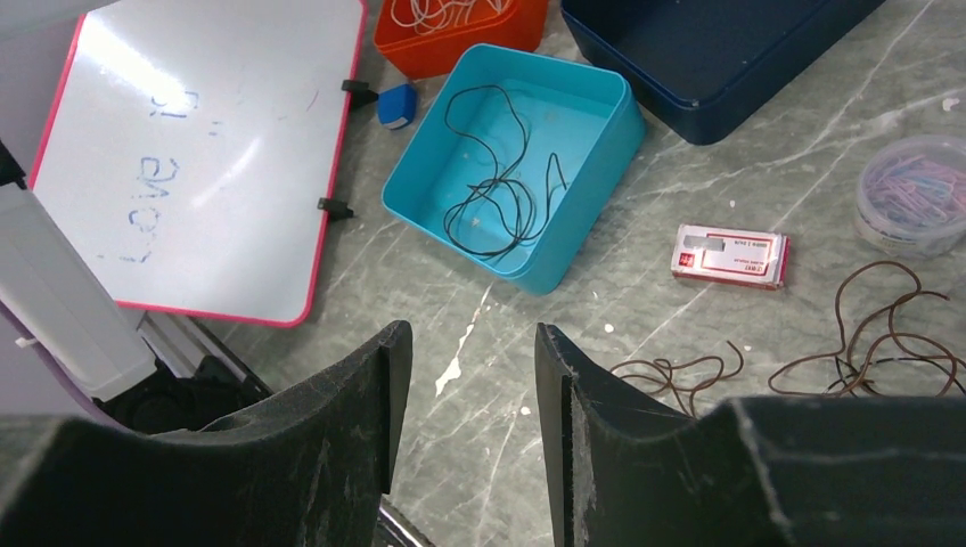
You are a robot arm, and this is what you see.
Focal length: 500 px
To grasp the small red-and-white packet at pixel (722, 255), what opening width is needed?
3.8 cm
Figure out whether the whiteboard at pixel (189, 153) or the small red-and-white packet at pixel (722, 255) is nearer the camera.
the small red-and-white packet
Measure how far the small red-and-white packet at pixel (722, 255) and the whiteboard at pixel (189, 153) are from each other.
54.5 cm
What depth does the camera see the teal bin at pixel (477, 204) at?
48.3 cm
